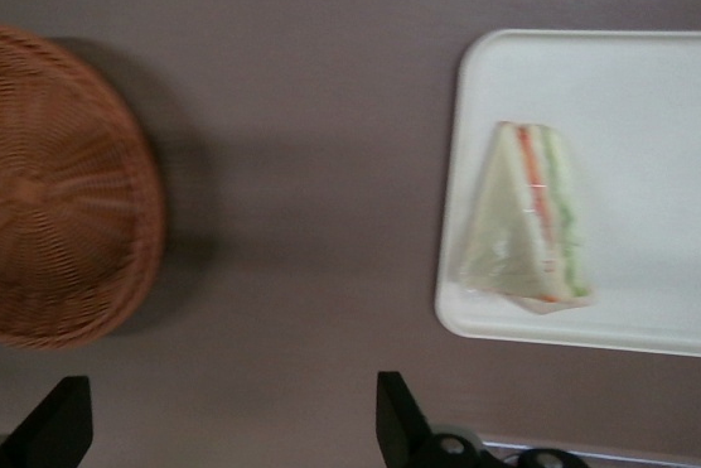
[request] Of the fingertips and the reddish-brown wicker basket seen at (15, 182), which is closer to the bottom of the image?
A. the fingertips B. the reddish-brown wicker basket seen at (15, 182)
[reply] A
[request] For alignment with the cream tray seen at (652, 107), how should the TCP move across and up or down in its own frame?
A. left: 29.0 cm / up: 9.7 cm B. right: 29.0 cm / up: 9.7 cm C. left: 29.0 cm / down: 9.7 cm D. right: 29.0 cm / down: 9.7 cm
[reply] B
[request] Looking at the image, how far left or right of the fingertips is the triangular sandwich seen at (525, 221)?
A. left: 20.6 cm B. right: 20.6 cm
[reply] B
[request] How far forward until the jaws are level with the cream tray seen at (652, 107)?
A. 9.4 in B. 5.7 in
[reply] A
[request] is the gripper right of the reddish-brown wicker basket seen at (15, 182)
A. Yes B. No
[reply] A
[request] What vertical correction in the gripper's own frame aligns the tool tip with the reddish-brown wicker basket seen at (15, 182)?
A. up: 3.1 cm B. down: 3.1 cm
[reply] A
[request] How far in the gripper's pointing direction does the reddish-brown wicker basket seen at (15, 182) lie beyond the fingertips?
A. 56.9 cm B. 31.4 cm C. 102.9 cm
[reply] B
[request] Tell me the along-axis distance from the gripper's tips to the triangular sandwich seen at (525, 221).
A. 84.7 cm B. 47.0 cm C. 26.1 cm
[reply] C
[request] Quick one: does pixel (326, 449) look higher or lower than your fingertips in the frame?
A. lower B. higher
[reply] A
